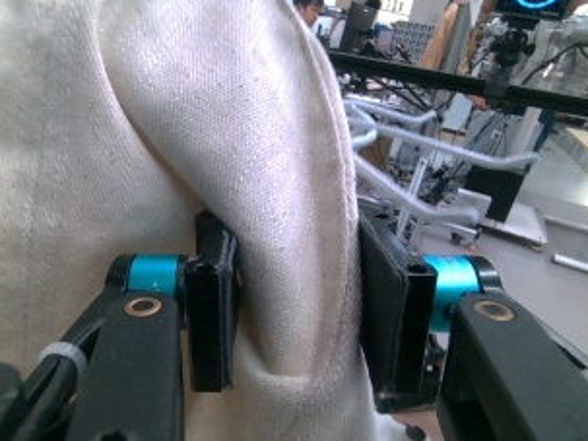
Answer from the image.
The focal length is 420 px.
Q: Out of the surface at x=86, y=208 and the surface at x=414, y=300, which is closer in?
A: The surface at x=414, y=300
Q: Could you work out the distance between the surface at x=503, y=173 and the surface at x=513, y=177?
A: Approximately 7.4 centimetres
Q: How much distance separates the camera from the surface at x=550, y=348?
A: Approximately 6.6 centimetres
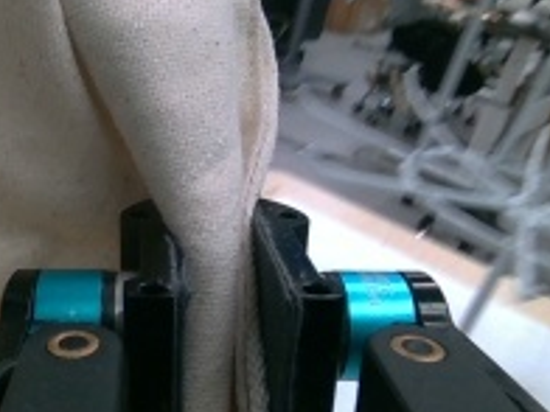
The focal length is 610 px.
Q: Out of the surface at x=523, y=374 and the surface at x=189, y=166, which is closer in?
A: The surface at x=189, y=166
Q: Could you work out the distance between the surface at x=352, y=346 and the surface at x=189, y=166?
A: Approximately 3.4 centimetres
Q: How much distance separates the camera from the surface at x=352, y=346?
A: Approximately 8.5 centimetres
